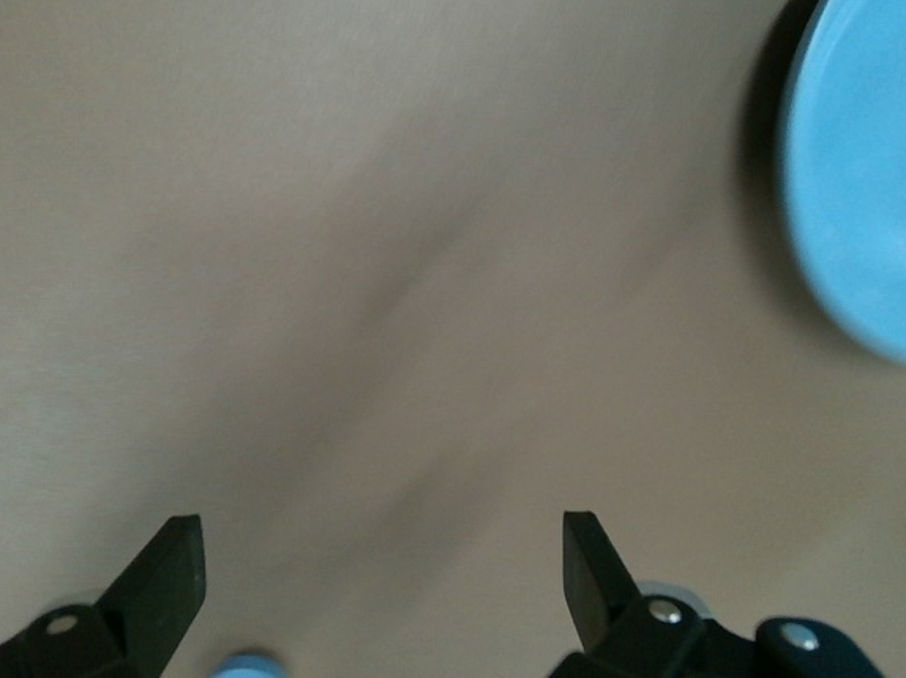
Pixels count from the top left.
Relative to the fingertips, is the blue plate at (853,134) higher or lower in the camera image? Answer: higher
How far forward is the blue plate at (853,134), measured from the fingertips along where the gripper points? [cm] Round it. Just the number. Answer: 9
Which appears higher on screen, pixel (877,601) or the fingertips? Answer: the fingertips
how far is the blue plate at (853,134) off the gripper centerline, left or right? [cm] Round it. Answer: right 18
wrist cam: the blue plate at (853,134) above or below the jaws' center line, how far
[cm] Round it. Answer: up 12
